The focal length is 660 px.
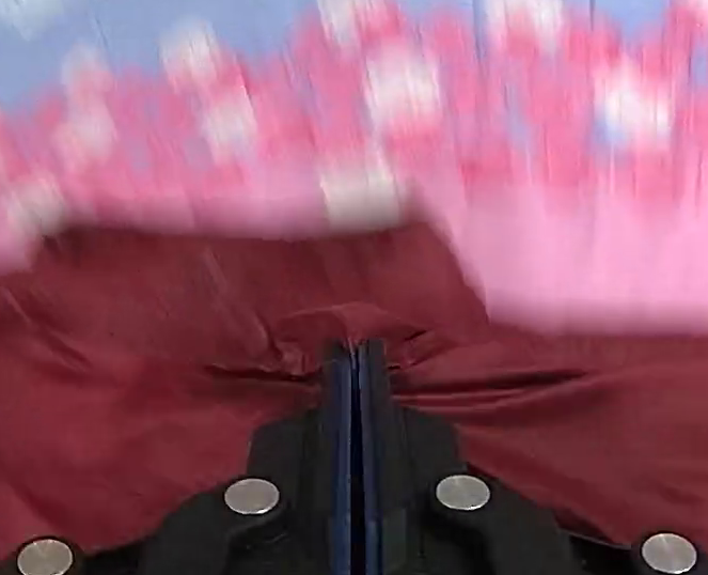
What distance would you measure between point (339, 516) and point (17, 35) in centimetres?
50.2

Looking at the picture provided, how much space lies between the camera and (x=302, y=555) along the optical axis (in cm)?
7.4

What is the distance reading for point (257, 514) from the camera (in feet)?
0.247

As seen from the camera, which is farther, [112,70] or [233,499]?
[112,70]

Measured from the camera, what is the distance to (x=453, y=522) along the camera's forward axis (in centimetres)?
7.6

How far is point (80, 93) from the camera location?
0.367m

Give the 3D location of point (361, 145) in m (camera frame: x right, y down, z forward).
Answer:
(0.003, -0.059, 0.272)

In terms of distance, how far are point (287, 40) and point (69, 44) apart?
0.191 m

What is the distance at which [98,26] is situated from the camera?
15.71 inches

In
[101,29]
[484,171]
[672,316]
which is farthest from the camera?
[101,29]

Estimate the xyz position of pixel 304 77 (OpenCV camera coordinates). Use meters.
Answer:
(-0.024, -0.099, 0.300)

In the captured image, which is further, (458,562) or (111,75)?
(111,75)

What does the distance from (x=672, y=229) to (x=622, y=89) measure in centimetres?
7.1

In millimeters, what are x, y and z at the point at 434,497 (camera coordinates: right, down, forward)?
(10, 27, 80)

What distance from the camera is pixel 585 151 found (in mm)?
236

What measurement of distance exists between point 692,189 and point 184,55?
27.2 centimetres

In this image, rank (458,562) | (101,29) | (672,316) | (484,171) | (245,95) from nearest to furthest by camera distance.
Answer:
1. (458,562)
2. (672,316)
3. (484,171)
4. (245,95)
5. (101,29)

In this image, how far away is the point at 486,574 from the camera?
69 mm

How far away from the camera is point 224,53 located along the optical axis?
33.0 centimetres

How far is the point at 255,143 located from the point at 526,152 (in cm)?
12.2

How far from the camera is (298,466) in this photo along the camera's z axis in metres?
0.088

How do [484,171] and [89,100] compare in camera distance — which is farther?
[89,100]

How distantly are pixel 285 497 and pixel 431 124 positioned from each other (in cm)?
21.3
